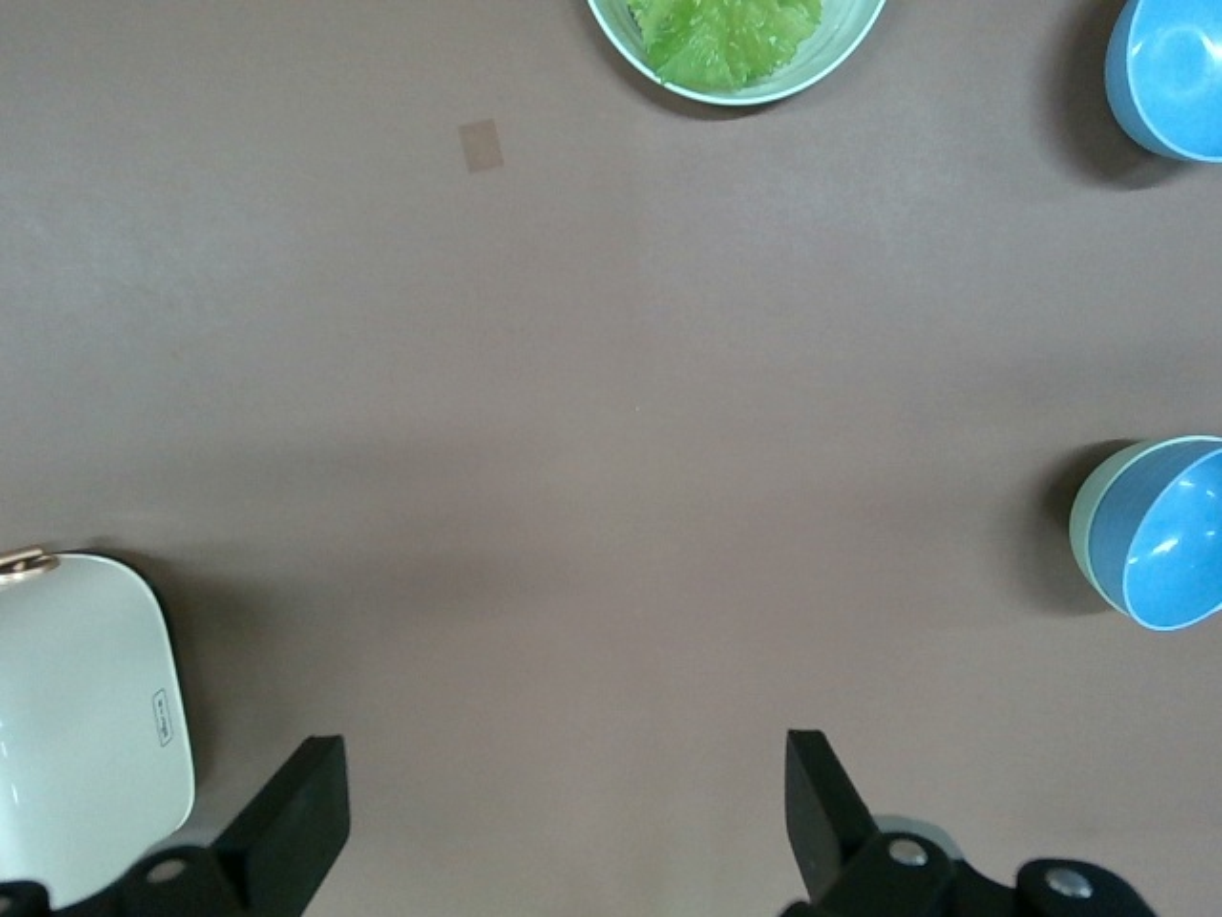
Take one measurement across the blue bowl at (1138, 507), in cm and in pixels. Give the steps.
True size ~ 12.1 cm
Edge pixels: (1147, 444), (1147, 625)
Apparent size = 625 - 444 = 181 px
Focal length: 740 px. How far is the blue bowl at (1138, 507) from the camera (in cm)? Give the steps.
Depth = focal length * true size / apparent size = 740 * 12.1 / 181 = 49.5 cm
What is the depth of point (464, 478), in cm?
52.9
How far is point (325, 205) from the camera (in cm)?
48.5
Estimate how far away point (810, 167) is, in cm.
49.0
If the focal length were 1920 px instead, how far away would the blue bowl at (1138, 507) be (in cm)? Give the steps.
Depth = focal length * true size / apparent size = 1920 * 12.1 / 181 = 128.4 cm
